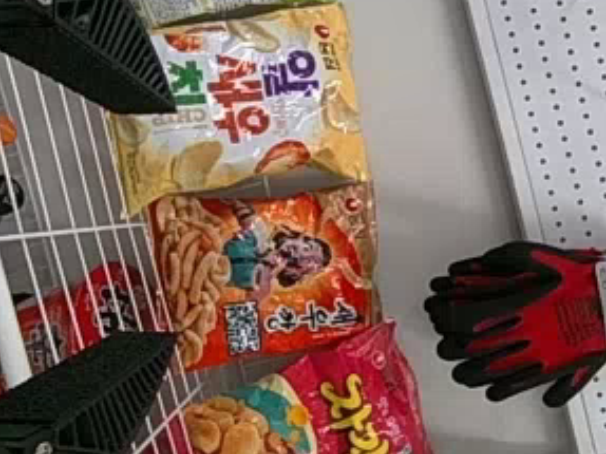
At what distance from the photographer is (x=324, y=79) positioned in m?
0.434

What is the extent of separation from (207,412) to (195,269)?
130mm

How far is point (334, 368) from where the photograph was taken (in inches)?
17.86

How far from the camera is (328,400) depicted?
1.445 ft

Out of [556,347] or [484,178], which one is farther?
[484,178]

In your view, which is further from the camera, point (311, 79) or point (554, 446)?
point (554, 446)

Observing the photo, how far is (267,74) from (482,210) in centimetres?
25.8

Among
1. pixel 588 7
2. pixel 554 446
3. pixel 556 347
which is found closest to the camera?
pixel 556 347

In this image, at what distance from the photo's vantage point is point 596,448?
0.442 m

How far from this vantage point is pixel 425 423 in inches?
19.23

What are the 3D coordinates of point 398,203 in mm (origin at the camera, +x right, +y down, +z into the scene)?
(101, -25, 483)

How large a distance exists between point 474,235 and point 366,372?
18.1 centimetres

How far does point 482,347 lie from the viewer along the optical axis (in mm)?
379

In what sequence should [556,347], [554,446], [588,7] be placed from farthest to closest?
[554,446] > [588,7] > [556,347]

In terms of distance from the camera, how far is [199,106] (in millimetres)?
400

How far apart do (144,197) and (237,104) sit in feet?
0.375

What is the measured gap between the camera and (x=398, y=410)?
1.421 ft

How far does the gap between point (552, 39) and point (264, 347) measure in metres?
0.411

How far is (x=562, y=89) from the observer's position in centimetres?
42.9

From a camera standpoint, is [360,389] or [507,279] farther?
[360,389]

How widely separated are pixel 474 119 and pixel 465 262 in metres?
0.153

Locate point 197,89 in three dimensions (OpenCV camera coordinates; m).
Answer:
(-0.090, -0.118, 0.400)

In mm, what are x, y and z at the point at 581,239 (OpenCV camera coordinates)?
(275, 13, 433)
